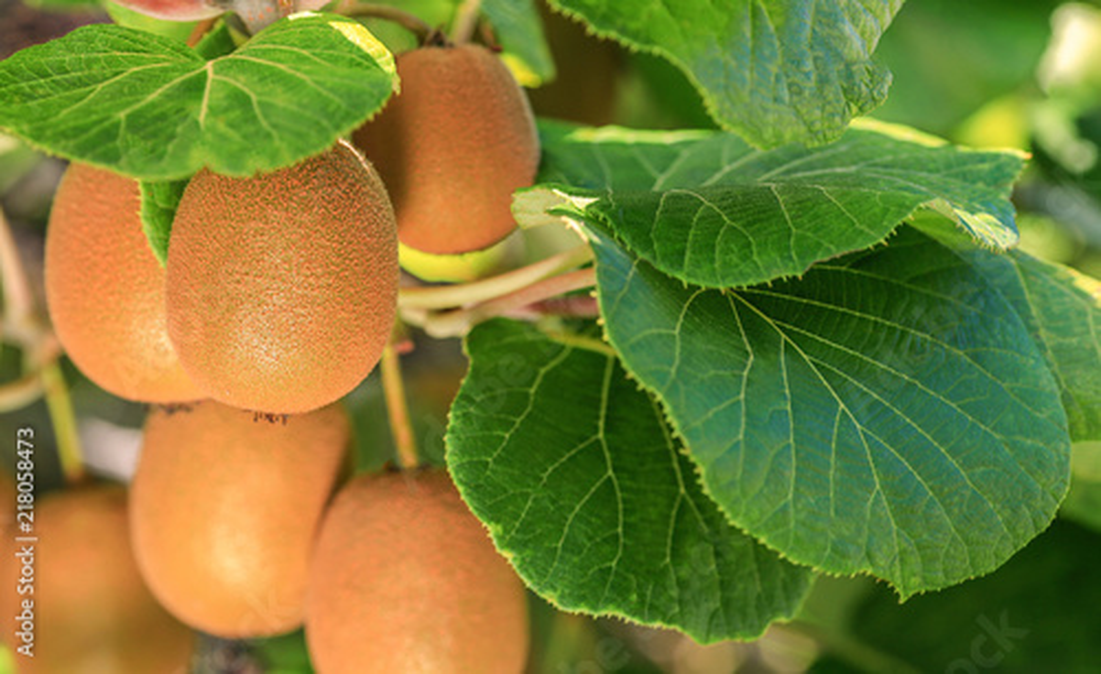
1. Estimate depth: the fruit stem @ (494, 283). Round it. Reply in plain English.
Roughly 42 centimetres from the viewpoint.
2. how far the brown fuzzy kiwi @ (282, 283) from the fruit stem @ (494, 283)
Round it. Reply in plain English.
9 centimetres or so.
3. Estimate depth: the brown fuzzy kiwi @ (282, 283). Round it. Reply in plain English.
34 centimetres or so.
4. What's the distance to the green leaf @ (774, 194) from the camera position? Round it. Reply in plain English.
Its depth is about 38 centimetres.
